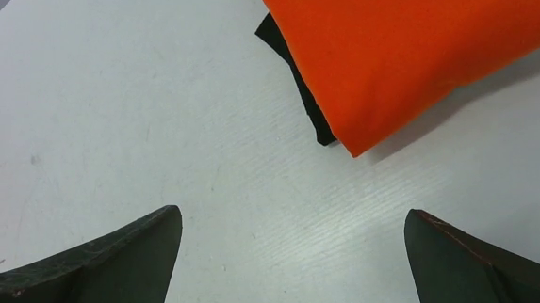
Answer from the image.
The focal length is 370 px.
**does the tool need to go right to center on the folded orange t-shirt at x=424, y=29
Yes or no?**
Yes

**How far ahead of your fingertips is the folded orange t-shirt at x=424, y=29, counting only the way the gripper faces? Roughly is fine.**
Looks like 115 millimeters.

